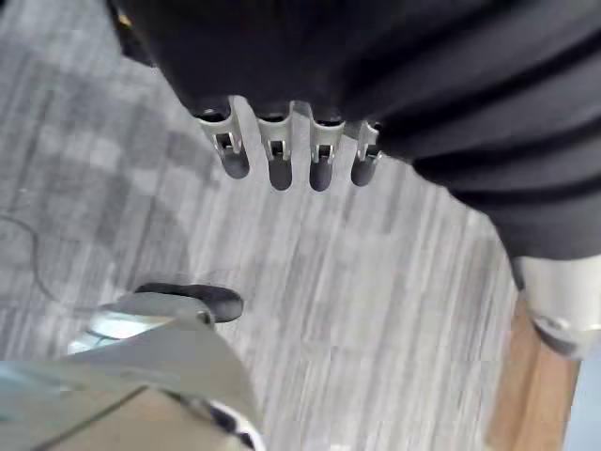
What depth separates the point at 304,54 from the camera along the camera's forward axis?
0.215 ft

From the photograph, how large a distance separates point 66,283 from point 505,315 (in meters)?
1.07

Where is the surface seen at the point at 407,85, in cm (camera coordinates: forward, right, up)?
(6.1, 2.1, 3.3)

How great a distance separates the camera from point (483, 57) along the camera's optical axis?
2.06 inches

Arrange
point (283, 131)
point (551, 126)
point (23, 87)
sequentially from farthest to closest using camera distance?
point (23, 87)
point (283, 131)
point (551, 126)

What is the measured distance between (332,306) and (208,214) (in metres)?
0.34

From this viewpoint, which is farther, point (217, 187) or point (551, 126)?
point (217, 187)

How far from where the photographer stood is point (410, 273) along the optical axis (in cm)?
74.1

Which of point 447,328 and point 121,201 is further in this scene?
point 447,328

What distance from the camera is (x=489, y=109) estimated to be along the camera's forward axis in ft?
0.20

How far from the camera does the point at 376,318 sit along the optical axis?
717 mm

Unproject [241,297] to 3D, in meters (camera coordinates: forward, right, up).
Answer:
(0.599, -0.134, -0.114)

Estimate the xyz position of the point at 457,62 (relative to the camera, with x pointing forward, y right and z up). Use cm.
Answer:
(5.4, 2.8, 3.4)

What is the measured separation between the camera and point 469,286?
807 mm

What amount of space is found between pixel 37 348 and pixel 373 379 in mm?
682

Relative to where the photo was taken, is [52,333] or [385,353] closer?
[52,333]

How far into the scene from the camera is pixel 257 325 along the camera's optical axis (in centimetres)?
61.2

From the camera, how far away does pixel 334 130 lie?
141mm

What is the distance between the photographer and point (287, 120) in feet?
0.46

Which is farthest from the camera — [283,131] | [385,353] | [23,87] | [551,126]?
[385,353]

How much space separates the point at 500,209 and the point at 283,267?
1.791 ft

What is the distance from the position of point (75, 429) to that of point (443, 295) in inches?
31.80

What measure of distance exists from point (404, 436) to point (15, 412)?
86.8cm
